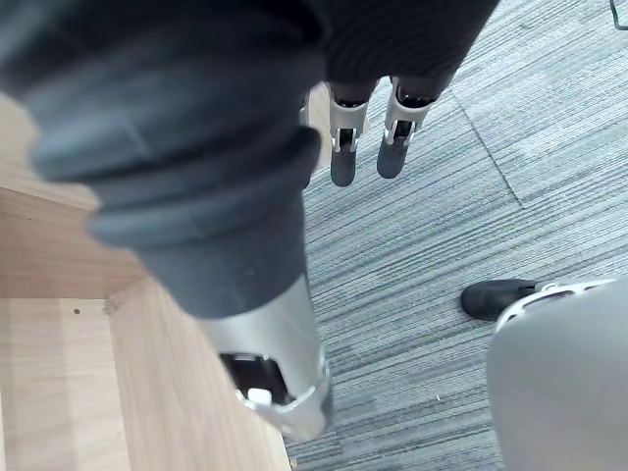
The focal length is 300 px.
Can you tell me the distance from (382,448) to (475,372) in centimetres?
22.0

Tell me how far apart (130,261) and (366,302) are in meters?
0.49

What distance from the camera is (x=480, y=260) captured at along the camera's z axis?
21.26 inches

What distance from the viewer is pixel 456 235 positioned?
56.1cm

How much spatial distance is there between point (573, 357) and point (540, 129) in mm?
587

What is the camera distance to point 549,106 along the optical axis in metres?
0.54

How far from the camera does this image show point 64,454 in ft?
1.85

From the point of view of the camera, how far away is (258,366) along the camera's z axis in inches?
2.43

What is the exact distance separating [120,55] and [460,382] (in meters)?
0.62

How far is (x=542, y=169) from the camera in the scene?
0.53m

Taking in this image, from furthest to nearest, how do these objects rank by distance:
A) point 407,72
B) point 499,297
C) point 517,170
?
1. point 517,170
2. point 499,297
3. point 407,72

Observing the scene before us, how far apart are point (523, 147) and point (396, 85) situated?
0.58 meters

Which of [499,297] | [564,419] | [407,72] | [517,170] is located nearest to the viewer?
[407,72]

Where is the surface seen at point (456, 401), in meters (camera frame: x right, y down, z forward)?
(0.265, 0.270, 0.517)

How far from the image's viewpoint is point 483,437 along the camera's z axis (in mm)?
495

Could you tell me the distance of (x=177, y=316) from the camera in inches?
26.83

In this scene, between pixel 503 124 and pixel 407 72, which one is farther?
pixel 503 124

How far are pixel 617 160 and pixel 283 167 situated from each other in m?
0.70

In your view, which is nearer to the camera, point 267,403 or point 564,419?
point 267,403

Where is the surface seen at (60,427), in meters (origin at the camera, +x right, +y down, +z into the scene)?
(-0.477, 0.355, 0.578)

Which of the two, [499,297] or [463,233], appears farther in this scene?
[463,233]

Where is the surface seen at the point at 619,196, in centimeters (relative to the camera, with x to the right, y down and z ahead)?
(51.6, -8.1, 47.8)

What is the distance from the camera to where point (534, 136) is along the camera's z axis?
0.54 meters
